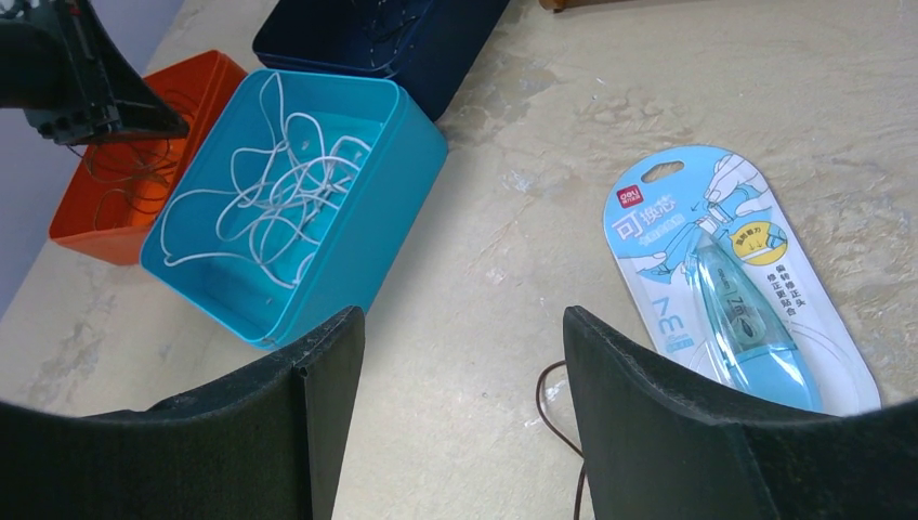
Input: Which way, and how far, should the hand shift sideways to be centered on the light blue bin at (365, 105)?
Output: left by 7.5 cm
Input: What's the remaining forward stroke to the correction-tape pack?
Output: ~2.5 cm
Input: The correction-tape pack — left of the gripper or not? True or false?
Output: false
Input: What distance separates the light blue bin from the camera?
Output: ~35.3 cm
